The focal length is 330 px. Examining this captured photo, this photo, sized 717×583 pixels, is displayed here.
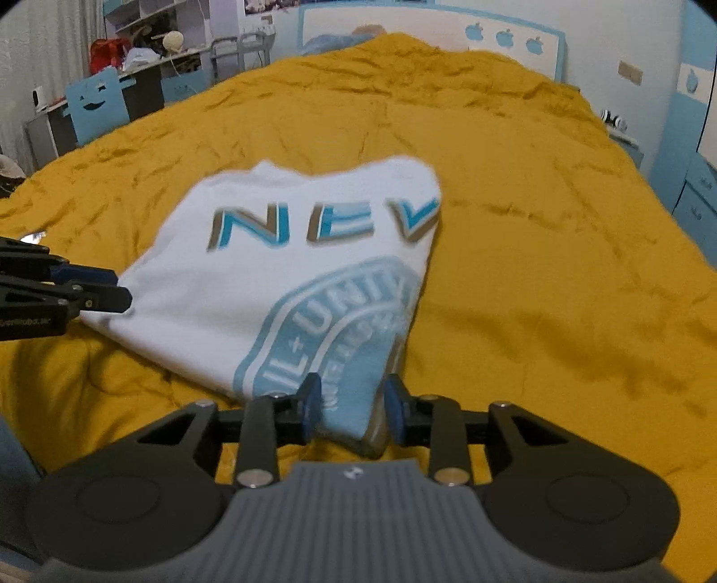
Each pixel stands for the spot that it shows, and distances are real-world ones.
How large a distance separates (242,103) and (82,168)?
527mm

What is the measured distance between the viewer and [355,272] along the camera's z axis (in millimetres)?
214

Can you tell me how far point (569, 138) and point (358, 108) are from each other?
577 millimetres

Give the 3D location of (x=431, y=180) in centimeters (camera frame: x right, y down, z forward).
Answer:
(8.1, -13.0, 33.3)

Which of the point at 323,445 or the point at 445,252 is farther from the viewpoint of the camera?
the point at 445,252

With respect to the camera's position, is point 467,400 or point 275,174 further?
point 275,174

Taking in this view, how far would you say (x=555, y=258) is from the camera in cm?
29.3

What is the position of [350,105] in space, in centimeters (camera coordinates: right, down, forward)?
(-1.3, -53.9, 79.8)

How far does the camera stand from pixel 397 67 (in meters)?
1.174

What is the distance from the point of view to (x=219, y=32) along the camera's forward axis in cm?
154.8

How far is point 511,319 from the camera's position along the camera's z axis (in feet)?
0.681

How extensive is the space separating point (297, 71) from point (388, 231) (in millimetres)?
1242

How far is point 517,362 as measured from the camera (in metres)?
0.190

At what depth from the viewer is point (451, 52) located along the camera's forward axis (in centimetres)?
117.2

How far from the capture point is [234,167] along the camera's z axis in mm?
466

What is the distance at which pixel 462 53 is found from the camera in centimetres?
118.0

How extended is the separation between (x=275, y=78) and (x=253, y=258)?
1176 mm

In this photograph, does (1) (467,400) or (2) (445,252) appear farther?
(2) (445,252)

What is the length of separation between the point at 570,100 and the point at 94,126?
2511mm

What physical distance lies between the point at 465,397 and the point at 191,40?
263.6 cm

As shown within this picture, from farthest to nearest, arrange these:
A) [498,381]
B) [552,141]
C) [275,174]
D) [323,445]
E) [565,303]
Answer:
[552,141]
[275,174]
[565,303]
[498,381]
[323,445]

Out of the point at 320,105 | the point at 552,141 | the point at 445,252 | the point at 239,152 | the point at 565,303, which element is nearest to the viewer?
the point at 565,303

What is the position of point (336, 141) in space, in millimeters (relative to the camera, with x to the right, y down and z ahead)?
(-33, -285, 543)
